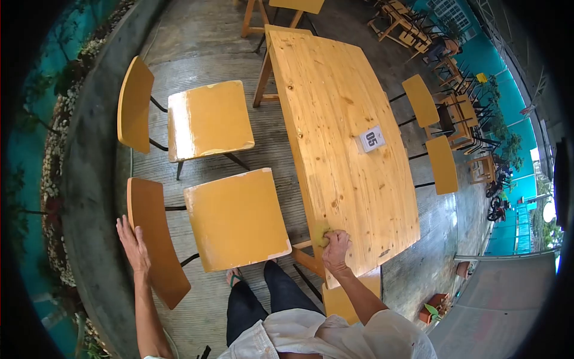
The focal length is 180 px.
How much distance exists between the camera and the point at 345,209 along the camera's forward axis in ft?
2.08

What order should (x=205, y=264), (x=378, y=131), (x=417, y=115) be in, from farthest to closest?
(x=417, y=115) > (x=205, y=264) > (x=378, y=131)

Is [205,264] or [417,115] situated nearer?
[205,264]

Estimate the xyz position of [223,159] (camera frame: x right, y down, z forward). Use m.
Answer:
(-0.457, -0.174, 1.239)

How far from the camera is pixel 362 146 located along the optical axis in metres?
0.70

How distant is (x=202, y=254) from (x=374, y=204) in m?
0.78

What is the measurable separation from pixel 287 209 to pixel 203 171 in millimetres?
669

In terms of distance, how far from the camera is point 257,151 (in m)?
1.34

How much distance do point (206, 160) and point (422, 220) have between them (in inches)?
95.73

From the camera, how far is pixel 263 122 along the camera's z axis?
1.44 m

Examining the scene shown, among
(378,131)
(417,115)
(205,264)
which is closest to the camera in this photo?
(378,131)

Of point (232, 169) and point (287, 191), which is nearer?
point (232, 169)

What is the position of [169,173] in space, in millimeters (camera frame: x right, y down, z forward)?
(-848, -70, 1120)

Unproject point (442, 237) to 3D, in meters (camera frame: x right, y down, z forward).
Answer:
(2.409, 0.836, 2.013)

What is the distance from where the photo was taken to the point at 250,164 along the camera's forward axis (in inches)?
50.39

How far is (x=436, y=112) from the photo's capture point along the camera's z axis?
3.006ft

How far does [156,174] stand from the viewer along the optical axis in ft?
3.53

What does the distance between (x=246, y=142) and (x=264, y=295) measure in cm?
107.1

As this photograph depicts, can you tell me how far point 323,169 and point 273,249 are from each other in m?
0.45

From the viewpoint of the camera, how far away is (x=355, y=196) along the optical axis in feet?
2.16

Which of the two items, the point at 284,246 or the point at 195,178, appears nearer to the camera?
the point at 284,246

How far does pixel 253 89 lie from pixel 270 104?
220mm

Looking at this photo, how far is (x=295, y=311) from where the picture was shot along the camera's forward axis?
0.56m
